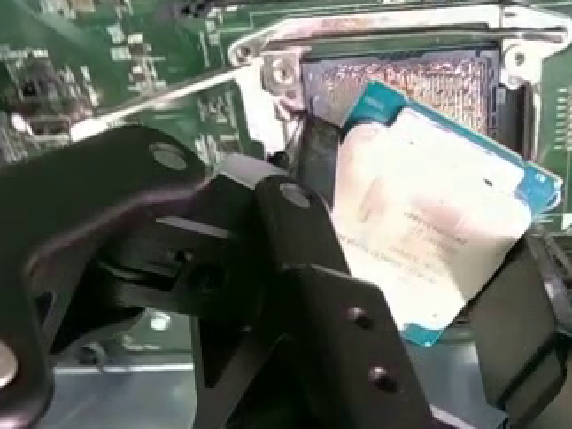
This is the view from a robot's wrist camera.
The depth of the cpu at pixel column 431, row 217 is 14.7 centimetres.
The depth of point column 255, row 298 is 11.2 centimetres.
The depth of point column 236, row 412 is 9.6 centimetres.
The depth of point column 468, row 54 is 20.7 centimetres.
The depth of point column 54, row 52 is 22.8 centimetres.
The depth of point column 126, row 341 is 29.0 centimetres.
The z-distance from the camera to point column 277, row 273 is 9.9 centimetres.
